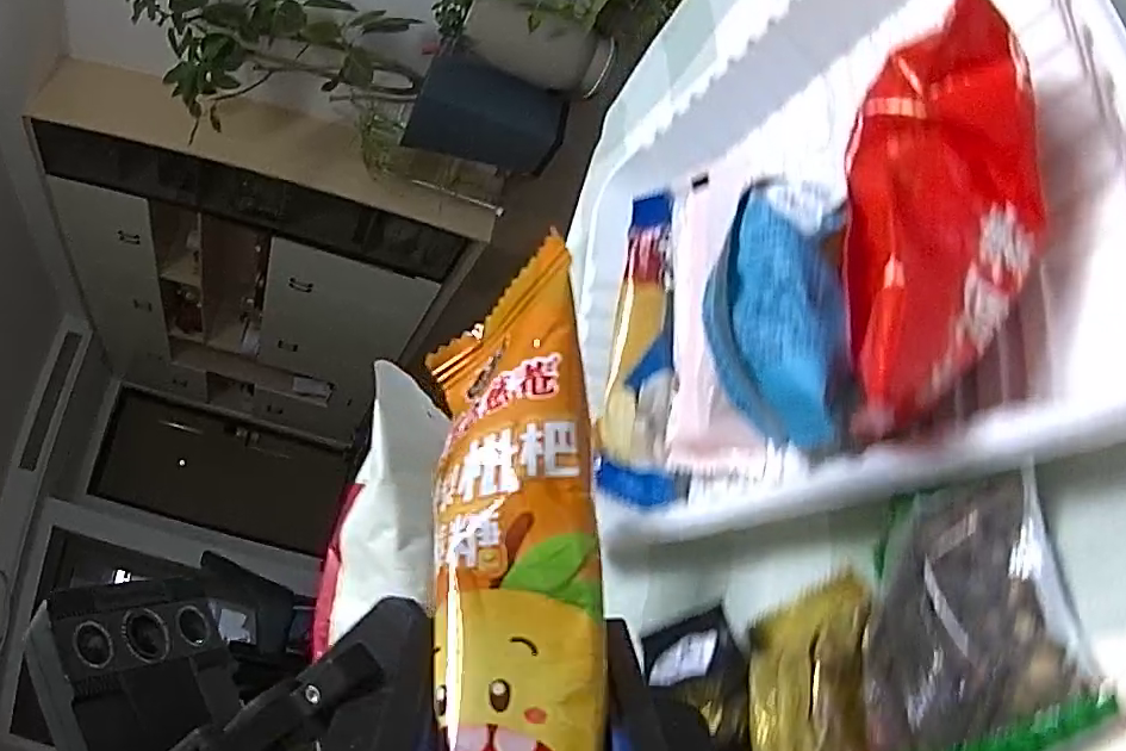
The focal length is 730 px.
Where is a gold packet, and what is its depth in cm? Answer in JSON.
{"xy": [807, 687], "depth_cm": 16.2}
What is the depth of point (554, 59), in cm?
206.5
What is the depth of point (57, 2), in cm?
214.5
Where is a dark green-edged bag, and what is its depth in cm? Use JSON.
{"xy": [971, 641], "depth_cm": 12.8}
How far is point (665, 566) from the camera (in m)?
0.276
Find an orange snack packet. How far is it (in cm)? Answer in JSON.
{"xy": [520, 581], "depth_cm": 10.0}
